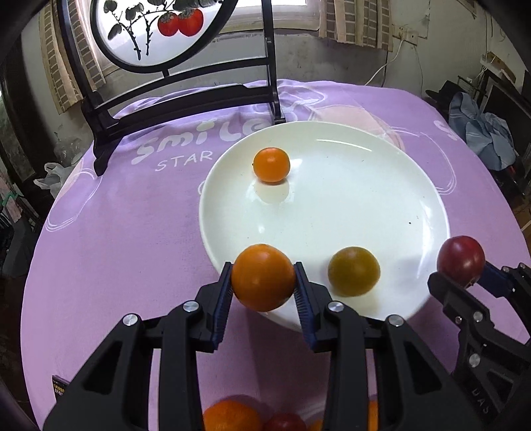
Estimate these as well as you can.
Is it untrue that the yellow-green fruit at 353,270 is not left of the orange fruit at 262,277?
no
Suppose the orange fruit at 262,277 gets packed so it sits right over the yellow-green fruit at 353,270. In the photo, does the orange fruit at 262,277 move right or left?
right
